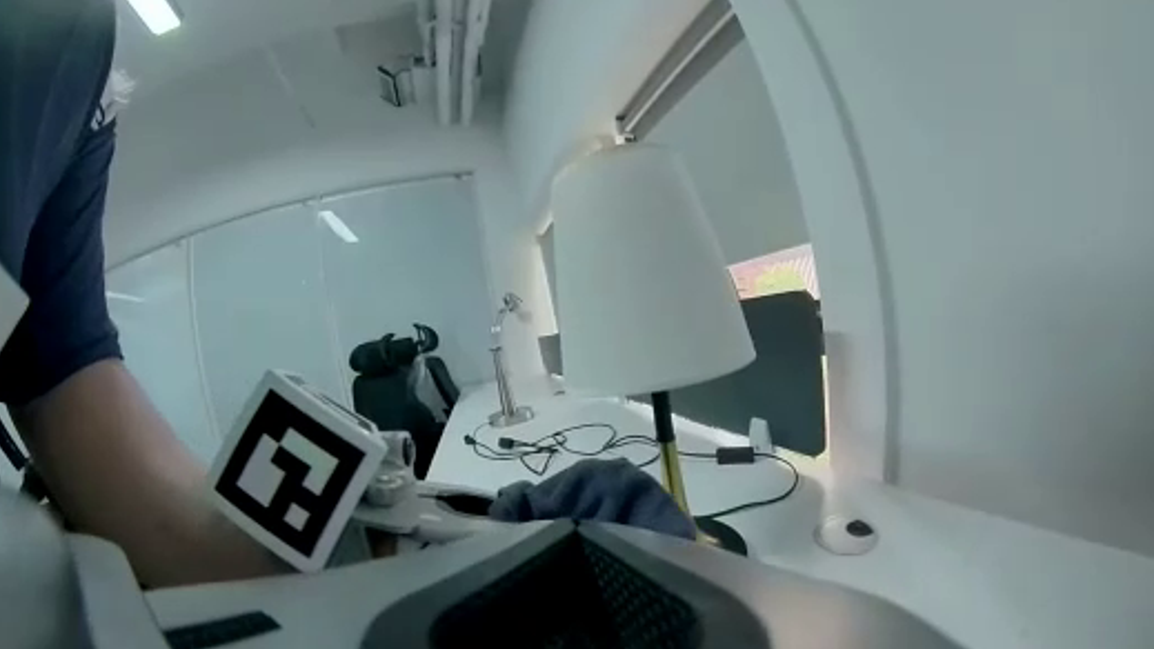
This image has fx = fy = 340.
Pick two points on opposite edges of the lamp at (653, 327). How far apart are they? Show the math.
Physical span ≈ 13.5 cm
Edge pixels: (563, 356), (739, 301)
Span in the image = sqrt((739 - 563)^2 + (356 - 301)^2) = 184 px
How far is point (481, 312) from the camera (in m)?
2.314
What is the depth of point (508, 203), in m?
2.325
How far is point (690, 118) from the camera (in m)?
0.842
